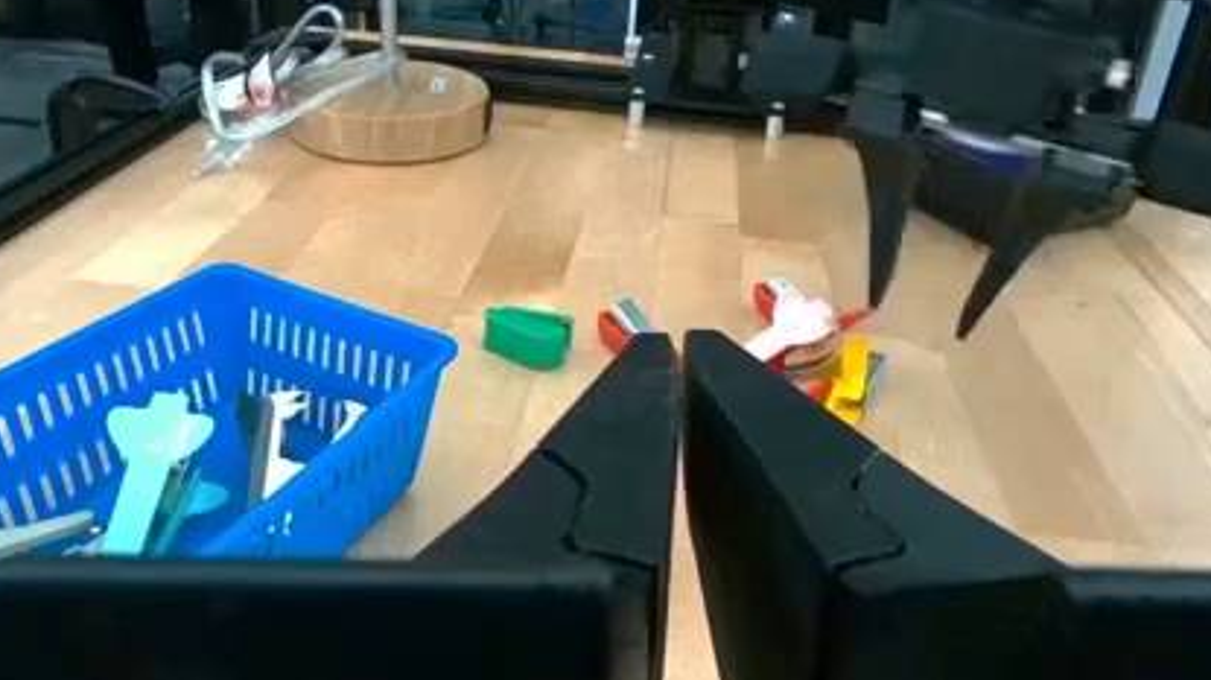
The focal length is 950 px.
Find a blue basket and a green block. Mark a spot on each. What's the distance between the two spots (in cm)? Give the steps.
Blue basket: at (7, 447), depth ≈ 29.0 cm
Green block: at (526, 334), depth ≈ 42.2 cm
Gap in the image plane ≈ 15.4 cm
Depth gap = 42.2 − 29.0 = 13.2 cm
Total distance = √(gap in the image plane² + depth gap²) = √(15.4² + 13.2²) = 20.3 cm
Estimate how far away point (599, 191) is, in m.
0.621
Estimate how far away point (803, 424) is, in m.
0.080
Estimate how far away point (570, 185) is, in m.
0.622
